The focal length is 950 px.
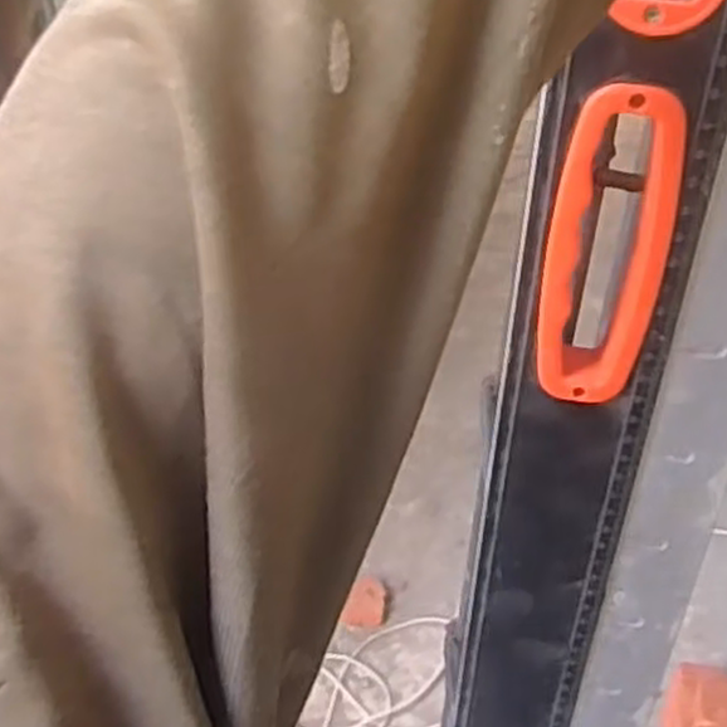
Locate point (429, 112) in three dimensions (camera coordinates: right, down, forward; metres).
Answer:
(0.012, -0.043, 0.164)

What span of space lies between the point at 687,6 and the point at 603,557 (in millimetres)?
233

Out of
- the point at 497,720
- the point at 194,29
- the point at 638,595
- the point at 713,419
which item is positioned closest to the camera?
the point at 194,29

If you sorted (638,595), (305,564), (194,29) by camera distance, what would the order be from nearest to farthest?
1. (194,29)
2. (305,564)
3. (638,595)

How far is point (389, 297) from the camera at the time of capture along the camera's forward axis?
0.172 metres

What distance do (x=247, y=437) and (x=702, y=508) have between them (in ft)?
0.943

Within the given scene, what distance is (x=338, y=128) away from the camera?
0.498 ft

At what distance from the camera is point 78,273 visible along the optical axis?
0.471ft

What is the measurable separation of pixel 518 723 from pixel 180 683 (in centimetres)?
37.7

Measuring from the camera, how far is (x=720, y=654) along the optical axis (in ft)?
6.635

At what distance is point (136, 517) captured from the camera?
0.150m

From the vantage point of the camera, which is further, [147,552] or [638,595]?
[638,595]

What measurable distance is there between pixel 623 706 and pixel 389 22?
408 mm

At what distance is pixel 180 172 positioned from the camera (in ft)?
0.462

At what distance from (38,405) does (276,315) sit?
1.49 inches

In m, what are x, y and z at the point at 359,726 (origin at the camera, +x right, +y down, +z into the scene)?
(-0.006, 0.690, 1.818)

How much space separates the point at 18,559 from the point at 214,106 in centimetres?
7.4

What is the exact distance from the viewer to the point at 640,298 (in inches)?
13.02

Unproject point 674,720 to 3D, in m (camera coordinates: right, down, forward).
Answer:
(0.576, 0.661, 1.715)

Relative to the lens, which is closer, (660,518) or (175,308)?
(175,308)

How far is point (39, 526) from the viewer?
15.2 centimetres

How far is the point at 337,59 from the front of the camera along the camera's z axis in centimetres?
14.9

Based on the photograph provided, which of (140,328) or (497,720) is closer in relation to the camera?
(140,328)
